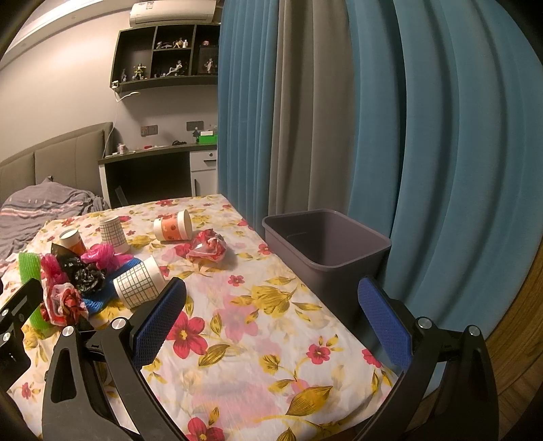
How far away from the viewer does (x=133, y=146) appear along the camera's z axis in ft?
5.27

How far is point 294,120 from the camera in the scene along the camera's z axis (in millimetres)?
571

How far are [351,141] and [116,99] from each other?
80.96 inches

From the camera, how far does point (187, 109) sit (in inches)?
67.48

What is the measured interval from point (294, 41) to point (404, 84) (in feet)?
1.20

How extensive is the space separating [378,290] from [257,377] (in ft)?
0.60

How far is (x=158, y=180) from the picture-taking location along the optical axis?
1.57m

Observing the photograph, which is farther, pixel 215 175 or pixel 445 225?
pixel 215 175

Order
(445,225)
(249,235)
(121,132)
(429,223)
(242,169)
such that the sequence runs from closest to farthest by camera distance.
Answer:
(445,225)
(429,223)
(249,235)
(242,169)
(121,132)

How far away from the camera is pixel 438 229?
0.31m

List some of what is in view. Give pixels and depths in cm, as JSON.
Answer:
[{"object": "table", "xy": [258, 326], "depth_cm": 25.8}, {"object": "grey bin", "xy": [326, 251], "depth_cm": 60.4}]

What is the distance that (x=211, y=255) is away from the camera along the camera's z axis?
362 millimetres

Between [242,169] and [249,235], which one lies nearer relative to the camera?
[249,235]

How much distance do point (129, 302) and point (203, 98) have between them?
80.77 inches

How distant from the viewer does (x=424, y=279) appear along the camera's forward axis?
32.6cm

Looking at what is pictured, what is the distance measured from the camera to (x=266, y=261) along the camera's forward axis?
1.316ft

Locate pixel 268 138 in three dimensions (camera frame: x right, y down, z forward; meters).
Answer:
(-0.004, -0.287, 0.684)

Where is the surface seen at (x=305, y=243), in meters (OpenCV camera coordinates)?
(0.098, 0.061, 0.576)
